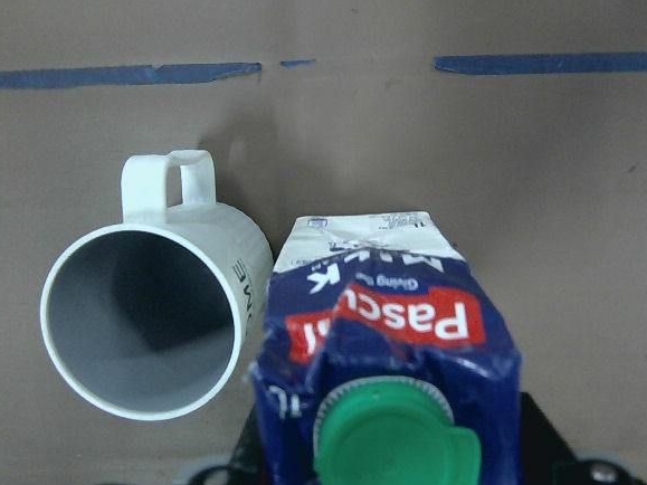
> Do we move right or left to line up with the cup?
I'd say left.
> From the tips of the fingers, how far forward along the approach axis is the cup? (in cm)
Something like 13.3cm.
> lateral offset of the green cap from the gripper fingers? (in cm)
Approximately 0.4cm to the left.
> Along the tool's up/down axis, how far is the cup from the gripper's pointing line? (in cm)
Just 0.7cm up.
